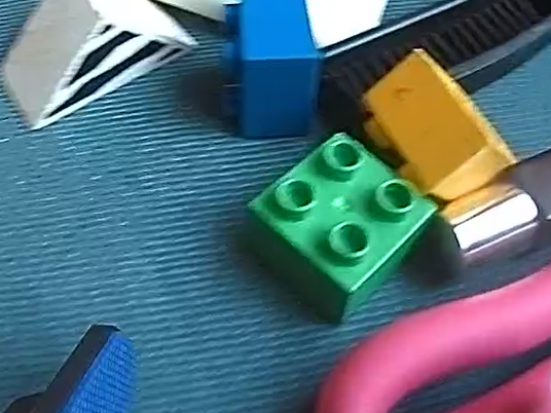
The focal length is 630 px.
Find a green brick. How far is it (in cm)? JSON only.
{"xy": [334, 222], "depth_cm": 13.9}
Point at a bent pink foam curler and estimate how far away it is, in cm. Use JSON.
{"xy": [426, 346], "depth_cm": 12.1}
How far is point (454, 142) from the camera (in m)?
0.145
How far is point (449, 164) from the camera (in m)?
0.144
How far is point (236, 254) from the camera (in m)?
0.151
